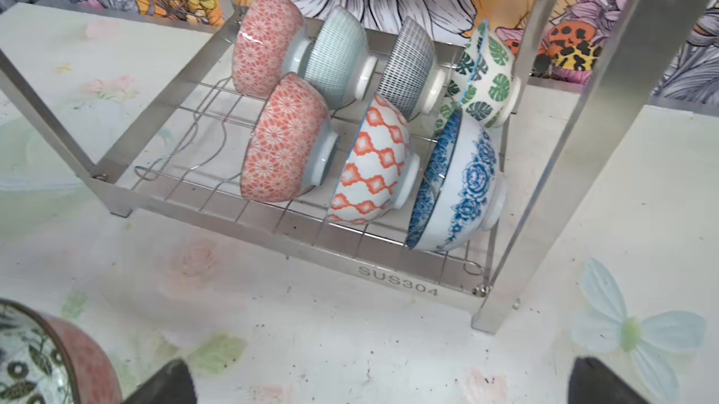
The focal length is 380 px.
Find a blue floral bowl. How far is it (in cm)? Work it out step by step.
Location: (462, 191)
Opposite edges: (444, 251), (483, 127)
Apparent span = √((483 − 444)² + (251 − 127)²) = 130 px
Physical span ≈ 9.2 cm
Distance = focal length × physical span ÷ apparent span = 380 × 9.2 ÷ 130 = 26.9 cm
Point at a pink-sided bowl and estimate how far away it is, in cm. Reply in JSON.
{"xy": [272, 43], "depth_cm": 39.3}
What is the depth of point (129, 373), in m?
0.32
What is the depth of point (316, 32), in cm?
52.1
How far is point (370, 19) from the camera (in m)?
0.56
